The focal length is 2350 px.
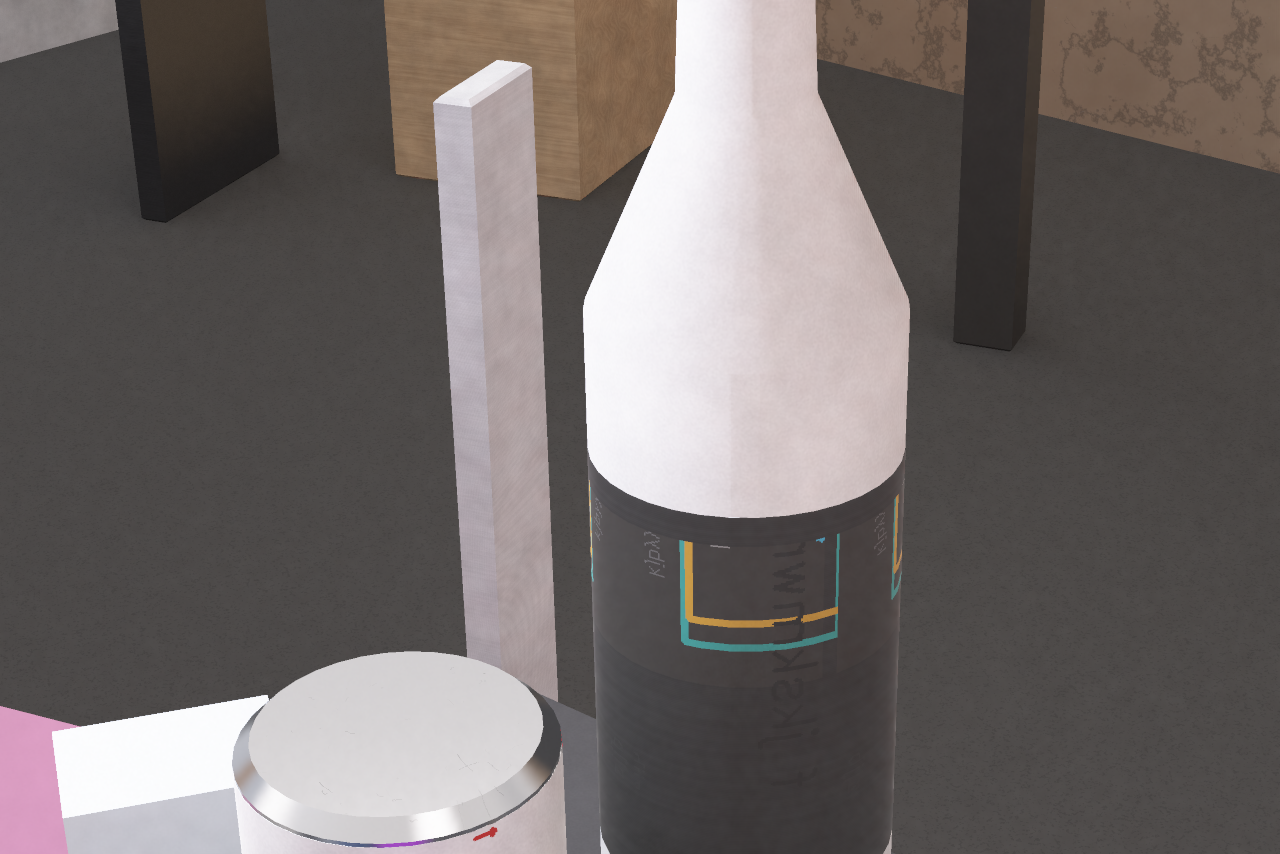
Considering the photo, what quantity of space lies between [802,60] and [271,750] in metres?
0.19

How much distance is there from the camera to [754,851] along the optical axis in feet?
1.87

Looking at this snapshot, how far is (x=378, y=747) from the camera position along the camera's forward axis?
521 mm

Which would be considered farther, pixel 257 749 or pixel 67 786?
pixel 67 786

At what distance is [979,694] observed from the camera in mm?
2292

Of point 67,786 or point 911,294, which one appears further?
point 911,294

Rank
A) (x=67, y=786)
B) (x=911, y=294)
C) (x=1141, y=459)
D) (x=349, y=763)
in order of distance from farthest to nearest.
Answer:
(x=911, y=294) → (x=1141, y=459) → (x=67, y=786) → (x=349, y=763)

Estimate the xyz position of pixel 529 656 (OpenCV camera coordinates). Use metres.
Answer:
(-0.091, 0.190, 1.940)

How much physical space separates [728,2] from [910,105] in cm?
342.7

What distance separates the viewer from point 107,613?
2462mm

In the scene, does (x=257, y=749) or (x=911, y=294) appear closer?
(x=257, y=749)

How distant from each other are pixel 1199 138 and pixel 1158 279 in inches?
20.44

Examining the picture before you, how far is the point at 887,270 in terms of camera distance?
53.3 centimetres

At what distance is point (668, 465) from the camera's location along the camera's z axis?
20.80 inches

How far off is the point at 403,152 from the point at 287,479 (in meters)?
0.99

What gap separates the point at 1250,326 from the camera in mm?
3057

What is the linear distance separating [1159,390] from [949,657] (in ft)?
2.26

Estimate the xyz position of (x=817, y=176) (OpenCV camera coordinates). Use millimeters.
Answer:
(39, -55, 516)

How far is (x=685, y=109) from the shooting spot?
20.33 inches

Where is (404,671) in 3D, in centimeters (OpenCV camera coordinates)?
(-5.5, 5.7, 54.8)

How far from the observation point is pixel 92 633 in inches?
95.55

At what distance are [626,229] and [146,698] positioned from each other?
1.88 metres

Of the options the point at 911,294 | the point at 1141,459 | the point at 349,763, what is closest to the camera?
the point at 349,763
